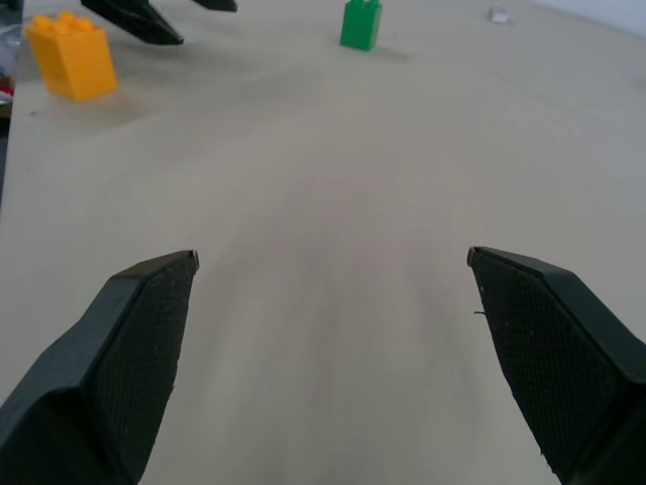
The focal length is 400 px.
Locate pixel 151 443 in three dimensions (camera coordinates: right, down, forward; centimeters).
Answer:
(-3.0, 3.7, 7.3)

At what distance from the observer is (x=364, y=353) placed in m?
0.146

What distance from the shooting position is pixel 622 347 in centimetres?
6.0

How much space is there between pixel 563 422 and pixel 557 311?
0.061 feet

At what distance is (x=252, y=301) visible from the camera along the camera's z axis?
159mm

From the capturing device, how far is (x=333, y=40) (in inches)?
15.79

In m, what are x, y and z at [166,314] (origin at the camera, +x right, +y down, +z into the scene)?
(-0.031, 0.015, 0.082)

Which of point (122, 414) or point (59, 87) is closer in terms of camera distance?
point (122, 414)

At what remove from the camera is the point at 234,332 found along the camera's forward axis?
0.486ft

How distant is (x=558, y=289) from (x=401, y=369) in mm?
79

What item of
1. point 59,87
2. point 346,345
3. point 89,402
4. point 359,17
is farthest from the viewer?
point 359,17

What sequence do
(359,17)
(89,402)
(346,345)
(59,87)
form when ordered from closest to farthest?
(89,402), (346,345), (59,87), (359,17)

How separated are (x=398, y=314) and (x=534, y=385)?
0.277 ft

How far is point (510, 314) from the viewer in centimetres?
8.4

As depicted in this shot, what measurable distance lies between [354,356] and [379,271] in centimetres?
4.4

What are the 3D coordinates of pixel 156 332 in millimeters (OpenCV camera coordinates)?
(-31, 18, 76)

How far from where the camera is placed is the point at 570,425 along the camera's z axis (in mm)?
65

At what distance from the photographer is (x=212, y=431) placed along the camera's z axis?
11.8 centimetres

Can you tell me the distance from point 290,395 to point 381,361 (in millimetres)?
35

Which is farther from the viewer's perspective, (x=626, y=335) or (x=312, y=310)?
(x=312, y=310)

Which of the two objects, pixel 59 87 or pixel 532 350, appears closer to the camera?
pixel 532 350

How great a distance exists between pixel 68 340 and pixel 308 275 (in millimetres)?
117

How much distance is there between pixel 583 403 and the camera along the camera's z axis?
0.205 feet
